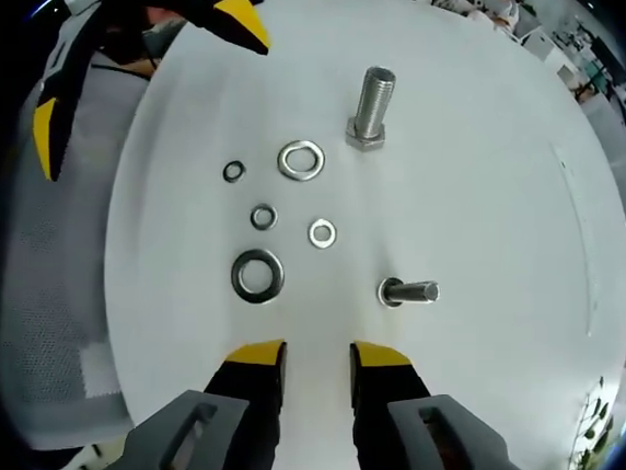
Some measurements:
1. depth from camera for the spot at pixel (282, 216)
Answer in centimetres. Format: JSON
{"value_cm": 16}
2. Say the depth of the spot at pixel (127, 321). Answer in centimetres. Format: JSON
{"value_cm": 14}
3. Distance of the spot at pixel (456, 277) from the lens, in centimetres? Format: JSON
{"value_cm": 14}
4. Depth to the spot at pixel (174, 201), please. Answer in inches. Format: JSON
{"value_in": 6}
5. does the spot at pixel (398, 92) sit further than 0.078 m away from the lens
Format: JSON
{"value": true}
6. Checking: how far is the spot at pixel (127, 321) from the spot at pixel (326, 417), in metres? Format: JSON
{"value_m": 0.17}
